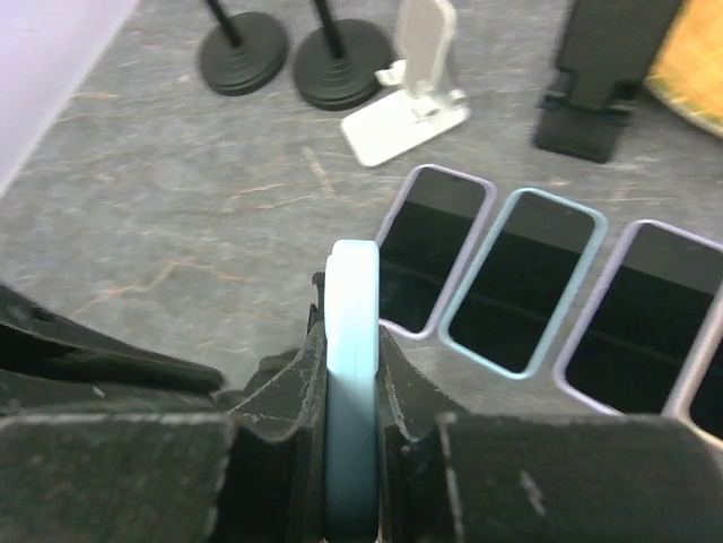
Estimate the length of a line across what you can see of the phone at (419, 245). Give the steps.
True span ≈ 7.7 cm
Opposite edges: (381, 228), (462, 266)
Span in the image = √((462 − 381)² + (266 − 228)²) = 89 px
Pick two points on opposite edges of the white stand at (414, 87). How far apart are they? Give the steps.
True span ≈ 9.2 cm
Opposite edges: (382, 71), (469, 116)
Span in the image = √((469 − 382)² + (116 − 71)²) = 98 px
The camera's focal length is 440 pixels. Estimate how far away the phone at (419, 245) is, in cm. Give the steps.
Distance = focal length × true span / span in the image = 440 × 7.7 / 89 = 38.1 cm
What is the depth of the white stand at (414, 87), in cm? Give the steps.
Distance = focal length × true span / span in the image = 440 × 9.2 / 98 = 41.3 cm
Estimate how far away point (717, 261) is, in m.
0.318
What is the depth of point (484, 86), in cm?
42.6
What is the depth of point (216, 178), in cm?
46.1
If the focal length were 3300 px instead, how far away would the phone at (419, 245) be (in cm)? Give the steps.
Distance = focal length × true span / span in the image = 3300 × 7.7 / 89 = 285.5 cm
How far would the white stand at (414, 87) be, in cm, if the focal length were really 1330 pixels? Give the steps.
Distance = focal length × true span / span in the image = 1330 × 9.2 / 98 = 124.9 cm
